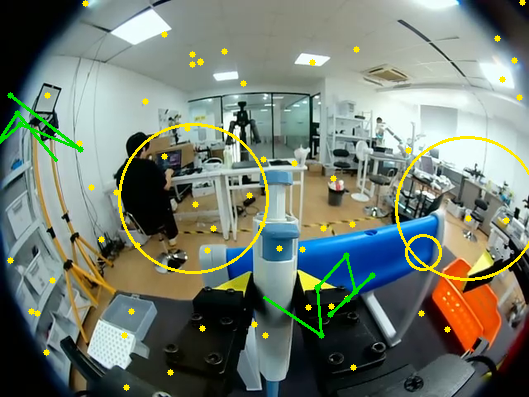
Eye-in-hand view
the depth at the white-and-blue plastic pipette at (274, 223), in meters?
0.09
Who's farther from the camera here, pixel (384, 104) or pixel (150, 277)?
pixel (384, 104)
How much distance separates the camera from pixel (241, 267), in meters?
0.13
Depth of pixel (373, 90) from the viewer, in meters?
3.58
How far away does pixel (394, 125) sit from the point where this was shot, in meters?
4.03
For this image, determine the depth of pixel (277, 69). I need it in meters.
3.28
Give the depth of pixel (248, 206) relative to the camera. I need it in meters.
2.59
